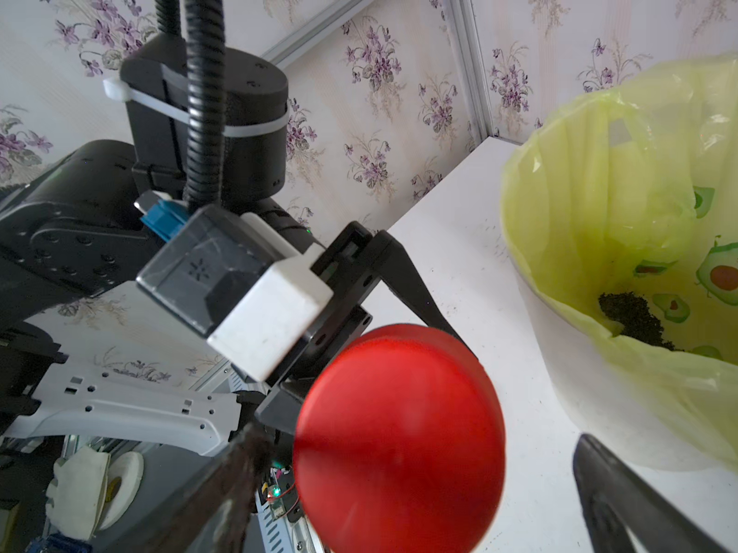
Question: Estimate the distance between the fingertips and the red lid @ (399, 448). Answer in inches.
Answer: About 0.2 inches from the red lid @ (399, 448).

